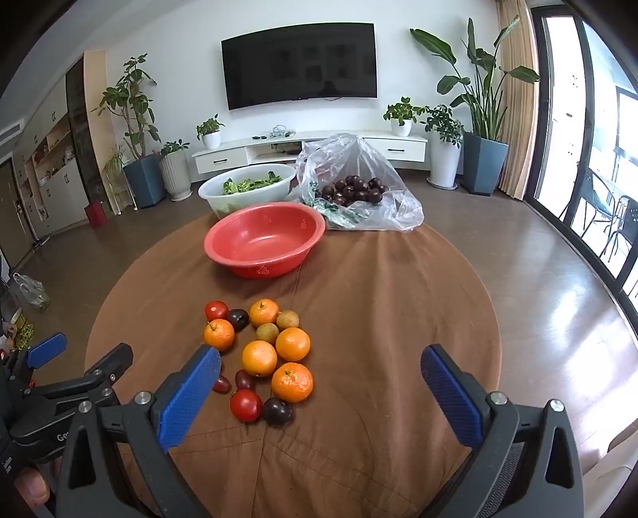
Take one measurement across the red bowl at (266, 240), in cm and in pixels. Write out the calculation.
Physical span ~ 16.9 cm
Edges: (205, 252), (324, 229)
Span in the image = sqrt((324 - 205)**2 + (252 - 229)**2) = 121 px
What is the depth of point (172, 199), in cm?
213.0
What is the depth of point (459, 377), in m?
0.07
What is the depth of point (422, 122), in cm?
203.2
